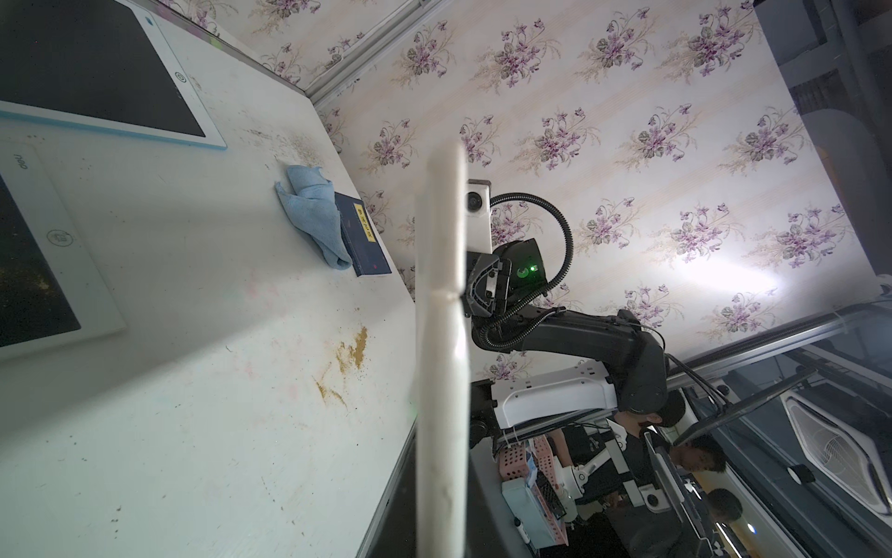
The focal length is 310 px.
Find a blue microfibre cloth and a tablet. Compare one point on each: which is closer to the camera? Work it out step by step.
Blue microfibre cloth: at (311, 210), depth ≈ 52.0 cm
Tablet: at (91, 70), depth ≈ 31.8 cm
Comparison: 31.8 < 52.0
Answer: tablet
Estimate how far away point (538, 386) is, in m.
0.53
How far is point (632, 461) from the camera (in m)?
0.78
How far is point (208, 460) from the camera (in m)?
0.27
